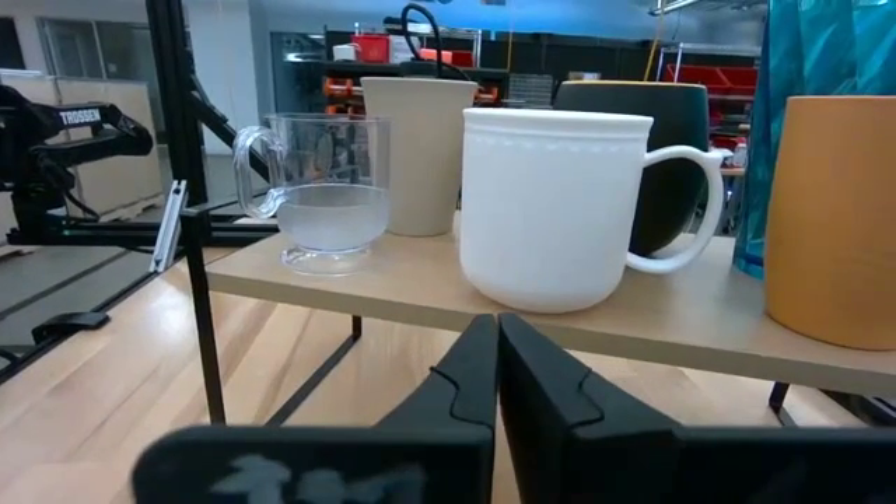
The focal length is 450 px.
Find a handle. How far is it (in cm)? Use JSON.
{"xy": [254, 133], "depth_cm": 21.7}
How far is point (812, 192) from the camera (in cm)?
18.5
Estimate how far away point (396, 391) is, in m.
0.393
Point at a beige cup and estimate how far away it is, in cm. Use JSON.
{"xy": [422, 104], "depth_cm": 28.8}
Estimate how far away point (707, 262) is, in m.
0.294
